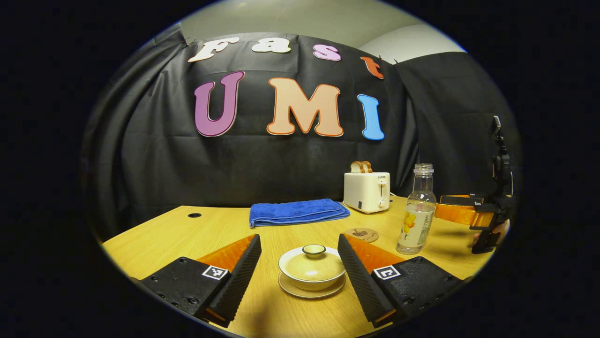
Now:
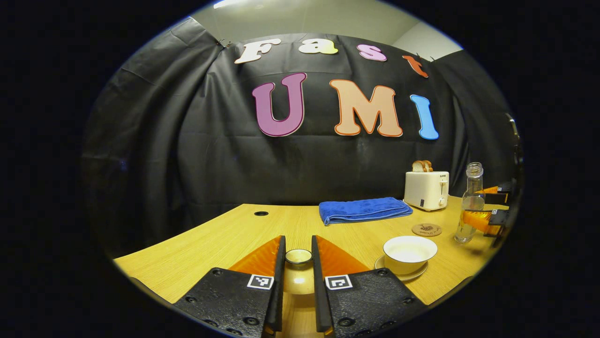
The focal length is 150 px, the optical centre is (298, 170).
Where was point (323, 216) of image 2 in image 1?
[250, 218]
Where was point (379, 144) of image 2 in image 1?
[316, 144]
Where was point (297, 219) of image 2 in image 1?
[226, 221]
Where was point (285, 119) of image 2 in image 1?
[219, 118]
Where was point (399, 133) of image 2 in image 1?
[339, 133]
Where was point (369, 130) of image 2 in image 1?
[305, 130]
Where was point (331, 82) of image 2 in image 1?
[270, 81]
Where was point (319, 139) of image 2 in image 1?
[253, 139]
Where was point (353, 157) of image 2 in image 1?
[287, 158]
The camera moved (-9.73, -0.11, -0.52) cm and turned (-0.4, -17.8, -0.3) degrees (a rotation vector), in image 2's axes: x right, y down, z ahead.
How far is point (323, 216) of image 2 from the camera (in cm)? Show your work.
Match in image 1: (250, 218)
Lens distortion: too large to triangulate
Estimated depth ≈ 48.8 cm
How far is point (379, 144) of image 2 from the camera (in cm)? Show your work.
Match in image 1: (316, 144)
Lens distortion: too large to triangulate
Estimated depth ≈ 60.6 cm
